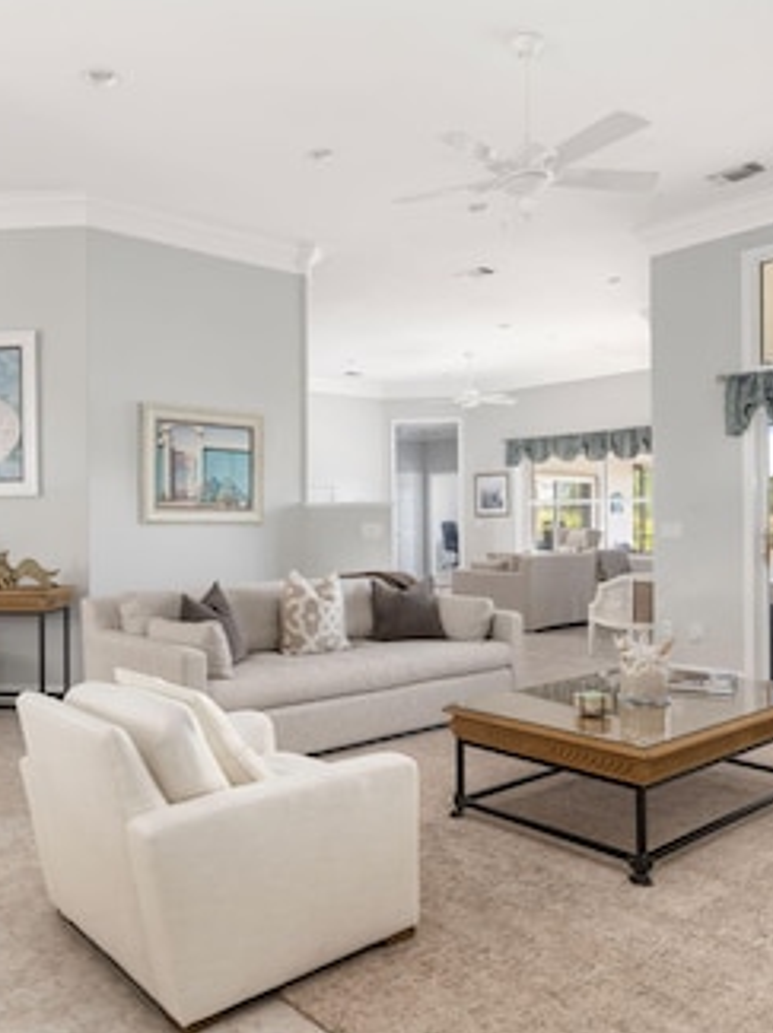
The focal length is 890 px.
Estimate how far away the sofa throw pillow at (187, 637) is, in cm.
408.2
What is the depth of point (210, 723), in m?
2.25
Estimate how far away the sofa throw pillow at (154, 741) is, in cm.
209.0
